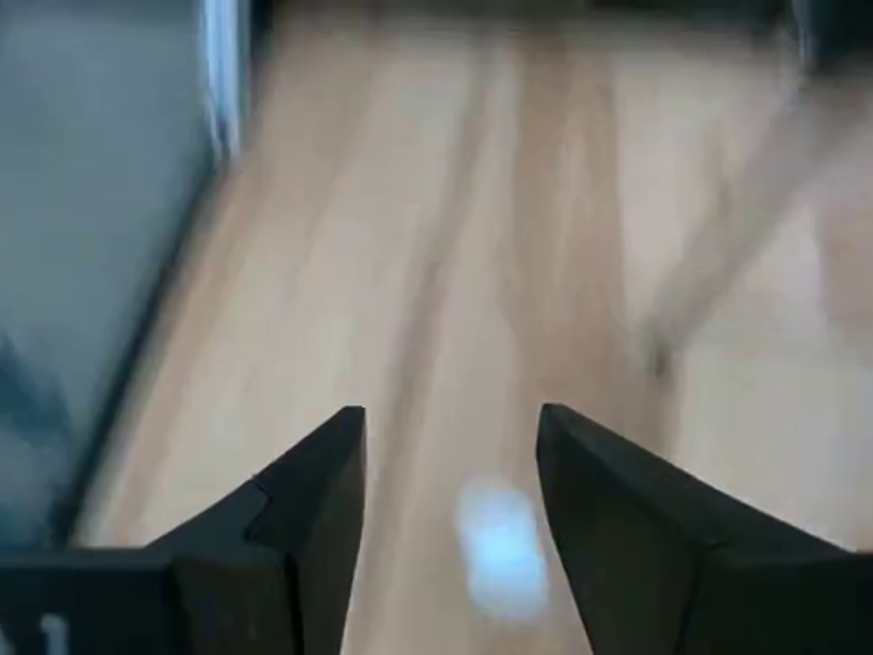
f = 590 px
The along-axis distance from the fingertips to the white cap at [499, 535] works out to 10.7 centimetres.
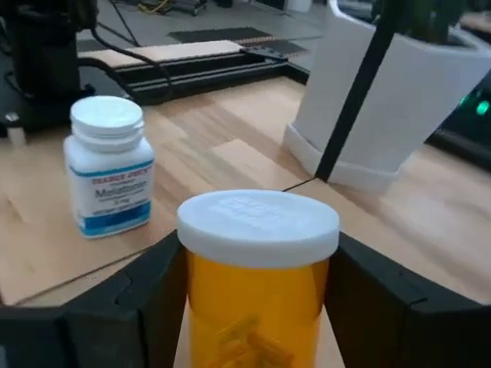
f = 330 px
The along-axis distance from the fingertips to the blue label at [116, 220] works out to 9.8 centimetres.
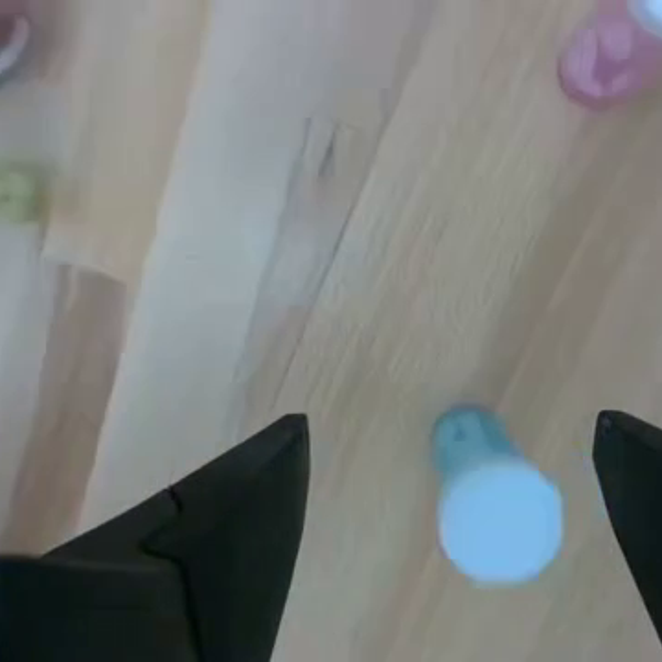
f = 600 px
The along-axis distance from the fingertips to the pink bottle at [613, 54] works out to 8.8 centimetres.
